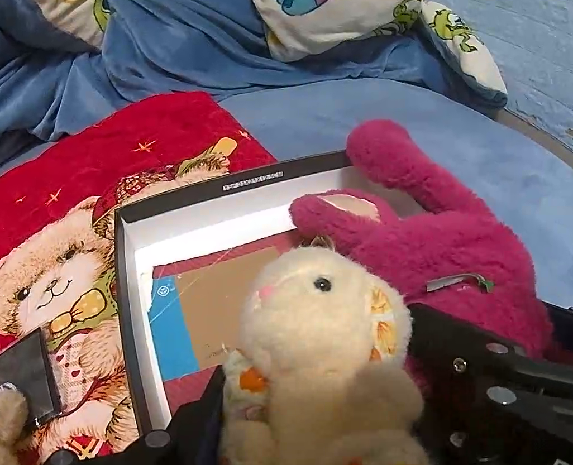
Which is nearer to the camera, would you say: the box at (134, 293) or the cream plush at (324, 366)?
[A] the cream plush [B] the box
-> [A] the cream plush
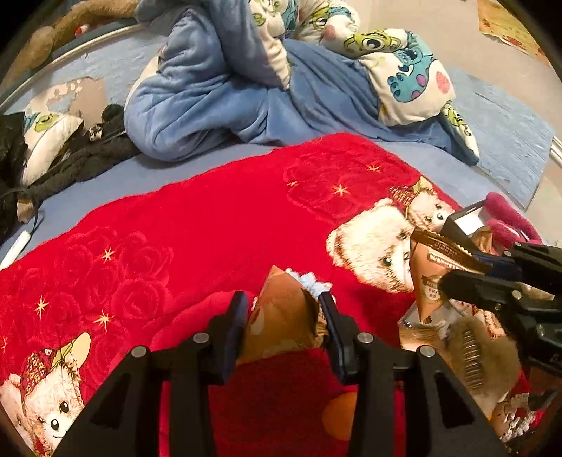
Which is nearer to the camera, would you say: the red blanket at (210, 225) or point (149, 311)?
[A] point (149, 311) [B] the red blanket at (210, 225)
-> [A] point (149, 311)
